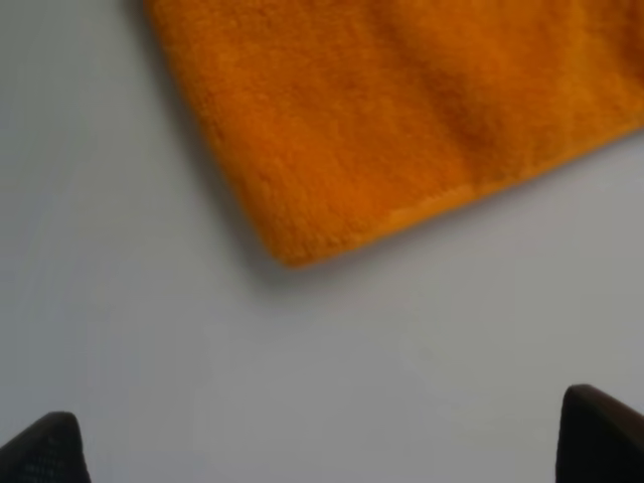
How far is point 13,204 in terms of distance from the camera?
0.181m

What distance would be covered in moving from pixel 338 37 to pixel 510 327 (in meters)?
0.129

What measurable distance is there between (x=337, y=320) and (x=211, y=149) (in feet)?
0.256

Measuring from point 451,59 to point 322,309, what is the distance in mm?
93

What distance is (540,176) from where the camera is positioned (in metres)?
0.218

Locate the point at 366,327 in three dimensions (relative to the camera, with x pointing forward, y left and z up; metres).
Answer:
(0.224, -0.016, -0.031)

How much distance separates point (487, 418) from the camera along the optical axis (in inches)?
9.93

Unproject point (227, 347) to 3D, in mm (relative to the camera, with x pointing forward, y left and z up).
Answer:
(214, 34, -36)

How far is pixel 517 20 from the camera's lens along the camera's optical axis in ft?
0.628

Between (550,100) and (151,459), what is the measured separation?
0.612ft

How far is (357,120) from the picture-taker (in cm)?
19.0

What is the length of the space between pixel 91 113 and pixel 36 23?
0.026m

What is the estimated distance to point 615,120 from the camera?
0.693 feet

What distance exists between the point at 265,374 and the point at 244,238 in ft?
0.176

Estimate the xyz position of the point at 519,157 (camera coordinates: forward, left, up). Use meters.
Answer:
(0.205, -0.065, 0.029)

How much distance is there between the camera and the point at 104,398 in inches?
8.31

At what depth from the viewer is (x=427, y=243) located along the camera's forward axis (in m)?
0.217

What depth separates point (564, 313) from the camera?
241mm
